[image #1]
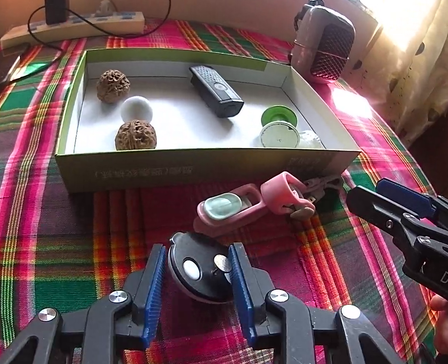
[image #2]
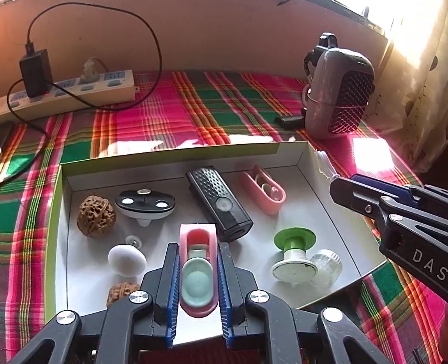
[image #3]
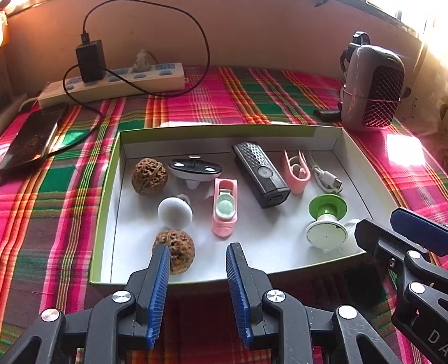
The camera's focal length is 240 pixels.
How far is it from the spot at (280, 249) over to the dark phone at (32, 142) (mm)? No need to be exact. 305
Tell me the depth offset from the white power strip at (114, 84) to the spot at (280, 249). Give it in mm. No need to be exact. -147
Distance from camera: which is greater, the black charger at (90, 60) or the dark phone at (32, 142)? black charger
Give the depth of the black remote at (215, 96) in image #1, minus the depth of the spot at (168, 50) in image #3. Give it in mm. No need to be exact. -219
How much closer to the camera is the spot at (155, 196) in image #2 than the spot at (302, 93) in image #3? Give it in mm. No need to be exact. 218
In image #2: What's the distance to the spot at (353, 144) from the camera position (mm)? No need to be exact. 346
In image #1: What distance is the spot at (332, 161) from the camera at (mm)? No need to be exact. 192
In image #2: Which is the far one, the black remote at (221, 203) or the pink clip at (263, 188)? pink clip
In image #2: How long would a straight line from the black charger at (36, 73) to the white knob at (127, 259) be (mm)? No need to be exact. 308
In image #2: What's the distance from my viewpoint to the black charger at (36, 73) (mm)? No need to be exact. 239
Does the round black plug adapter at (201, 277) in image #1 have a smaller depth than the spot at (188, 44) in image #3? yes
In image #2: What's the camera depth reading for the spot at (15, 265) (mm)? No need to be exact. 128
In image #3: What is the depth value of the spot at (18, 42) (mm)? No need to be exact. 300
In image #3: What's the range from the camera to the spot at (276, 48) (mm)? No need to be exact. 449
